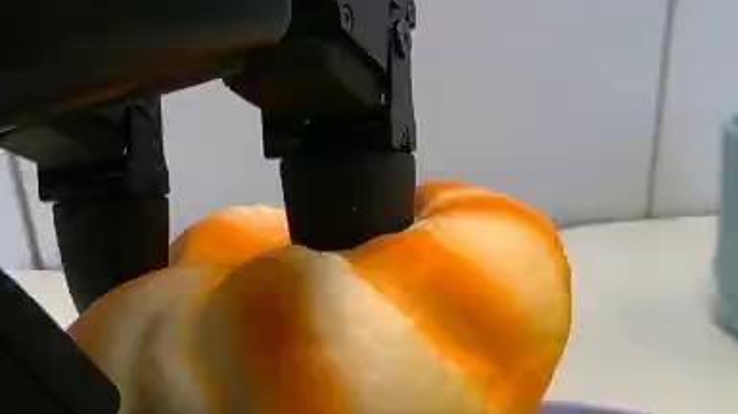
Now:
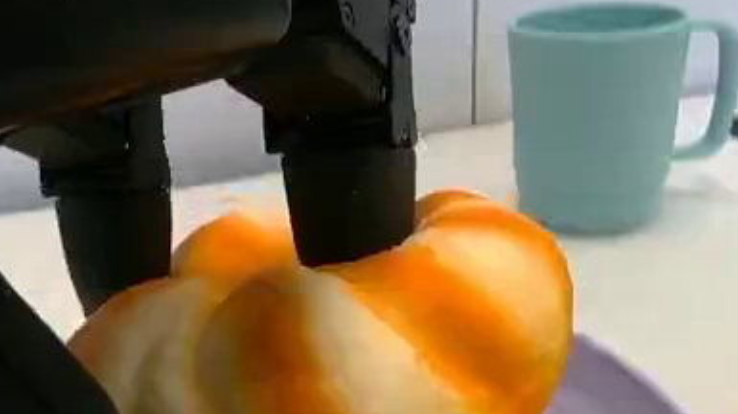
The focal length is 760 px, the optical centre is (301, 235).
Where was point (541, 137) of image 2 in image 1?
out of view
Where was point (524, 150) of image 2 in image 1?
[729, 261]
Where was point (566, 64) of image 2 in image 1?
out of view
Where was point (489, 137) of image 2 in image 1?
[668, 232]
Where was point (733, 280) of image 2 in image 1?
out of view
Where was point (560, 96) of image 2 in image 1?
out of view
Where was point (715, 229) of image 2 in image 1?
out of view
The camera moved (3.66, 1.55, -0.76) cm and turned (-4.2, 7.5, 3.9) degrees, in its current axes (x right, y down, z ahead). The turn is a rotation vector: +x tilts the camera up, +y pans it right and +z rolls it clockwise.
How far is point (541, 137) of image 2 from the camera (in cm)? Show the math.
Same point in image 1: out of view, so can't triangulate
Depth ≈ 34.0 cm
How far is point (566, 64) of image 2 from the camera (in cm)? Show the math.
Same point in image 1: out of view, so can't triangulate
Depth ≈ 31.5 cm
